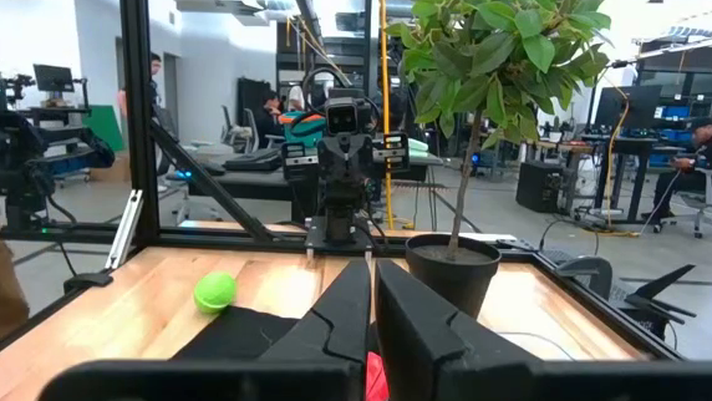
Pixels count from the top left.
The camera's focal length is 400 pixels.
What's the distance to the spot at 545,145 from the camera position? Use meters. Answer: 4.817 m
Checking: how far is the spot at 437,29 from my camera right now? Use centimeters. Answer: 43.6 cm
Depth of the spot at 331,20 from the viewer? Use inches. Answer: 180.4 in
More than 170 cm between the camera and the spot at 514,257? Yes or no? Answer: no
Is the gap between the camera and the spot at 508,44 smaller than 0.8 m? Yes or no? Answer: yes
